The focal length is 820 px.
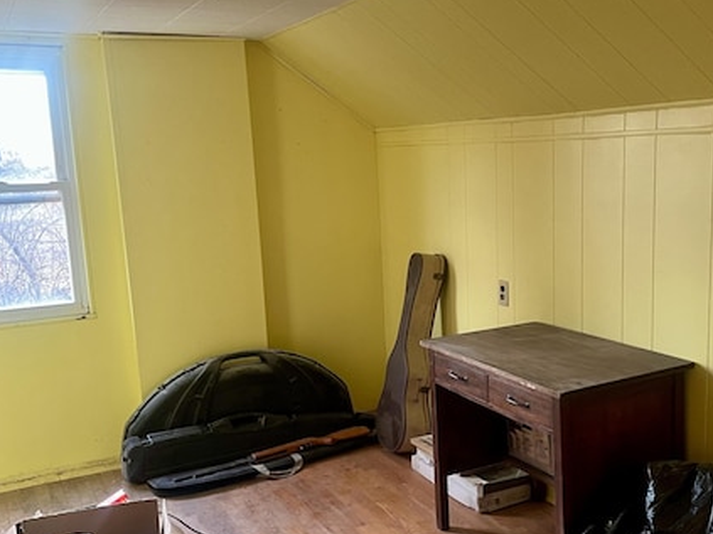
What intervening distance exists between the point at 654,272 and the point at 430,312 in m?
1.53

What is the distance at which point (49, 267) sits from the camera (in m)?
4.05

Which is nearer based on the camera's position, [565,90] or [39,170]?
[565,90]

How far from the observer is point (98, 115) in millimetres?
4050

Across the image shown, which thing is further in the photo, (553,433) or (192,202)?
(192,202)

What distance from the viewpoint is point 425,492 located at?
3540 millimetres

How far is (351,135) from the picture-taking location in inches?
179

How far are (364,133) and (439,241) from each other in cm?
86

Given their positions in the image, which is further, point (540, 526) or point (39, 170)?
point (39, 170)

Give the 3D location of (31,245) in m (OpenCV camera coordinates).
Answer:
(-1.52, -0.10, 4.00)

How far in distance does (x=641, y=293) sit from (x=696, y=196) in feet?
1.37

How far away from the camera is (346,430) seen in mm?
4183

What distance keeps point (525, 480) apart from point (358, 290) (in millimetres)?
1685

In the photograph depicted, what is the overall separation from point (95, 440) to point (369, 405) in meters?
1.52

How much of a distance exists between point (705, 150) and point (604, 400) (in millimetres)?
832

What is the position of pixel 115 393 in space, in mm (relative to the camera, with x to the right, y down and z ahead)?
(-1217, 645, 4233)

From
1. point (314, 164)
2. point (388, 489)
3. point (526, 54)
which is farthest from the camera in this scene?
point (314, 164)

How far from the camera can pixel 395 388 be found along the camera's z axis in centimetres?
402

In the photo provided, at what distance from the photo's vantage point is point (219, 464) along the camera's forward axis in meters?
3.94

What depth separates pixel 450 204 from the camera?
394 centimetres

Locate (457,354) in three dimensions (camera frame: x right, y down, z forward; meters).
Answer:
(0.36, 0.31, 2.90)

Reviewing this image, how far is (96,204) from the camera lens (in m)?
4.09

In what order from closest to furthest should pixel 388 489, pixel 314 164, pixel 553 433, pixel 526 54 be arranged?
pixel 553 433 < pixel 526 54 < pixel 388 489 < pixel 314 164
